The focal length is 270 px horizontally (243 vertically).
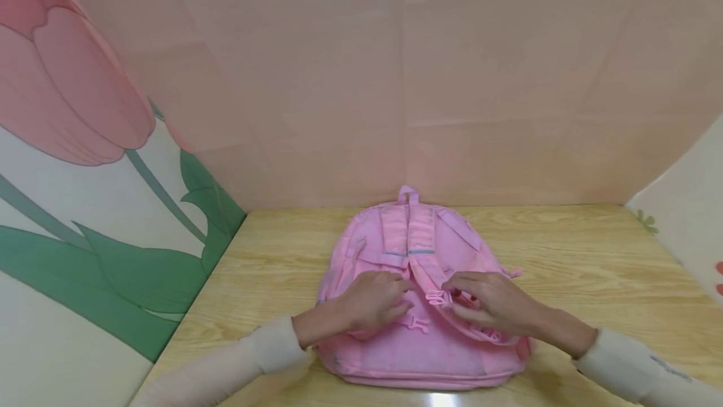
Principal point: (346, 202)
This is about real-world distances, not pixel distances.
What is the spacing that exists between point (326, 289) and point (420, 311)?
0.186 m

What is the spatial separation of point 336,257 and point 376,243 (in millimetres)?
98

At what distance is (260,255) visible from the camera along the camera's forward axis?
692 millimetres

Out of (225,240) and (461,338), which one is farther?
(225,240)

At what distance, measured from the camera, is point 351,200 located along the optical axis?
758 millimetres

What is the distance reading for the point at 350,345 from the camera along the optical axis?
44.1cm

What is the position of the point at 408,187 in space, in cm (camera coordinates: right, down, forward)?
(15.4, -4.2, 66.9)

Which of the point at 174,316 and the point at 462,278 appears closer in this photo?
the point at 462,278

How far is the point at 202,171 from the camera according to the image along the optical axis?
675 mm

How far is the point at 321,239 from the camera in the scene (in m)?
0.705

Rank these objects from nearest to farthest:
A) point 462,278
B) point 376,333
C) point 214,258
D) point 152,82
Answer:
point 462,278 → point 376,333 → point 152,82 → point 214,258

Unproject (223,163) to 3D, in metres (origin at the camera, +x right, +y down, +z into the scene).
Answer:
(-0.315, -0.110, 0.685)

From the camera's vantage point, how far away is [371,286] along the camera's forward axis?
1.297ft

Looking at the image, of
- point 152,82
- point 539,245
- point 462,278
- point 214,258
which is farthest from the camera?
point 214,258

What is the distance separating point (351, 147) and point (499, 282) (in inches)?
16.19

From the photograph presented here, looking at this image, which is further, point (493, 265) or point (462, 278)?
point (493, 265)

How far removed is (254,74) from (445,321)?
0.614 metres

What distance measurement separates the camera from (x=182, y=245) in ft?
5.606

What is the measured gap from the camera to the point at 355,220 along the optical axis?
67.8cm

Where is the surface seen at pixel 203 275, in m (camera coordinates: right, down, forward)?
(-0.356, 0.199, 0.661)

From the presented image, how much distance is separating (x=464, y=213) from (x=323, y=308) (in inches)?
19.65

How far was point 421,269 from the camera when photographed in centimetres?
51.5

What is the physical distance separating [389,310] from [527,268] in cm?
34.7
